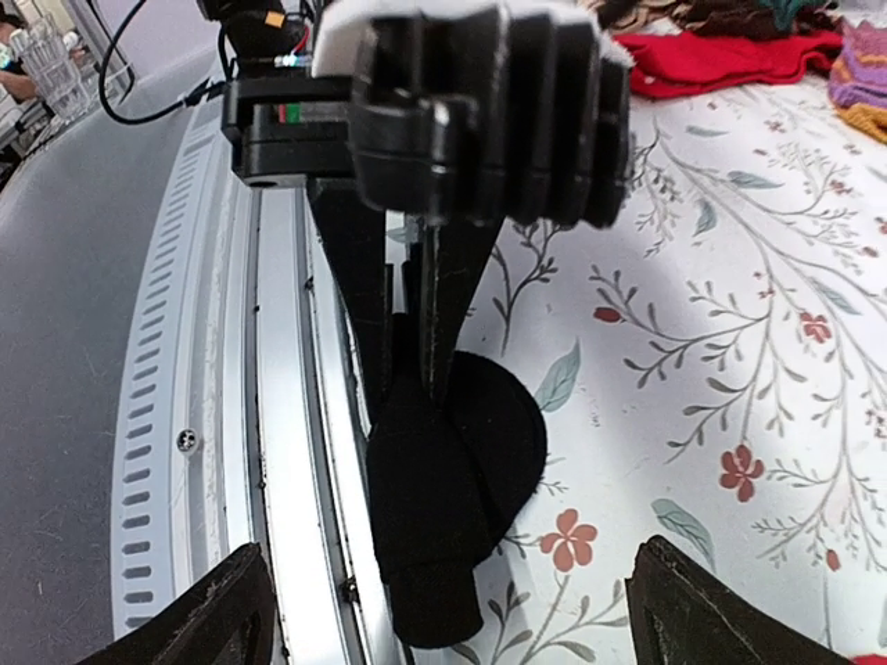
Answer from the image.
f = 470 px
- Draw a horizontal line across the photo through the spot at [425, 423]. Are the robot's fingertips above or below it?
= below
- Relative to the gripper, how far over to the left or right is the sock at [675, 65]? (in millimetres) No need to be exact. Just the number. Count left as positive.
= -142
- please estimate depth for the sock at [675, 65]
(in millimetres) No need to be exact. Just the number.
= 238
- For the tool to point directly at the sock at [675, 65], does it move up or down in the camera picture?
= up
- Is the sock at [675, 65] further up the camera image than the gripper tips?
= yes
